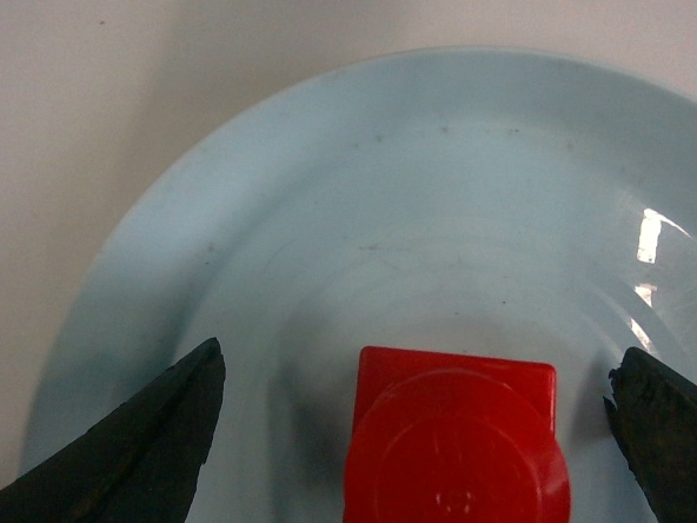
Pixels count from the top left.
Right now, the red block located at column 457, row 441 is 3.3 centimetres from the gripper tips.
